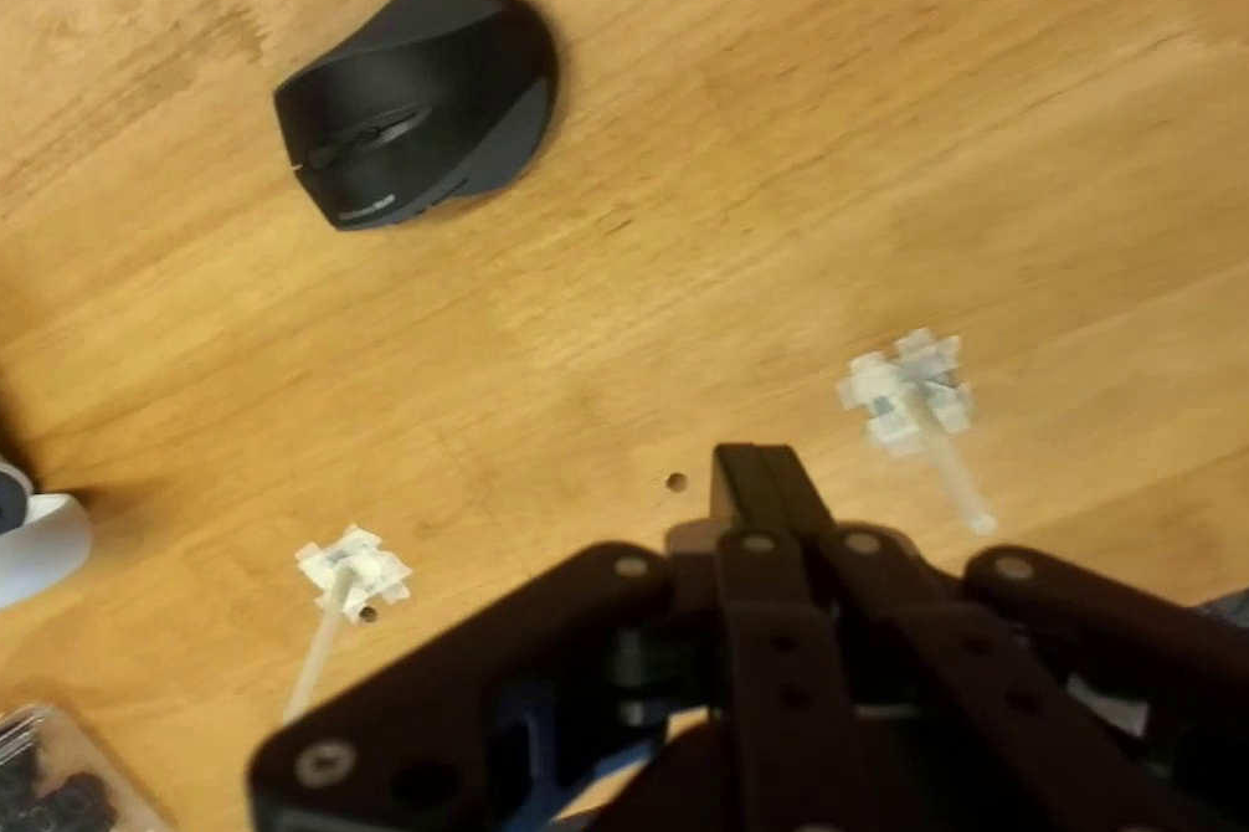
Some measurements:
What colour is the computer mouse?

Black and dark grey

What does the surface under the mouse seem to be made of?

It seems to be made of wood.

Not the length, the width: how wide is the mouse at pixel (426,93)? Use a full sentence.

The real width of the mouse at pixel (426,93) is roughly 6.9 cm.

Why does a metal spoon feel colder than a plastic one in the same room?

Metal conducts heat away from your hand faster than plastic does.

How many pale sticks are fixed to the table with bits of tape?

There are two pale sticks.

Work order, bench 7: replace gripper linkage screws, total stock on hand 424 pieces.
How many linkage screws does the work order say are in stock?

424 pieces

